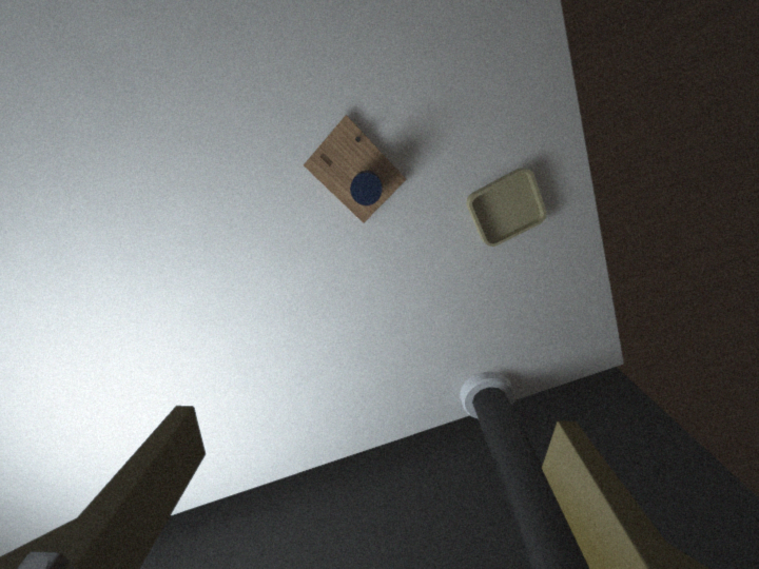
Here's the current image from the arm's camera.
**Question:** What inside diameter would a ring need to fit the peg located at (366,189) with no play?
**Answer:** roughly 3.8 cm

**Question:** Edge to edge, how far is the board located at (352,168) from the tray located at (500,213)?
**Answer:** roughly 8.6 cm

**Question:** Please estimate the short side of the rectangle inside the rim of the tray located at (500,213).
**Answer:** roughly 7.0 cm

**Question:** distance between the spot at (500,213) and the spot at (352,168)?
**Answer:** roughly 20.6 cm

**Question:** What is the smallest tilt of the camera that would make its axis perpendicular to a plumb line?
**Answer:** roughly 67 degrees

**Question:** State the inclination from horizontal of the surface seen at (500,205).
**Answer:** roughly 0 degrees

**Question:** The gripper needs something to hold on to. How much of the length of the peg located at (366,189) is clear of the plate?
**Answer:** roughly 3.8 cm

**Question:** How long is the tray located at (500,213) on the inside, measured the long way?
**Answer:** roughly 7.9 cm

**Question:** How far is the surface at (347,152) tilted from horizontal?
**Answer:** roughly 0 degrees

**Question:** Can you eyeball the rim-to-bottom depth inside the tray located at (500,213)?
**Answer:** roughly 1.2 cm

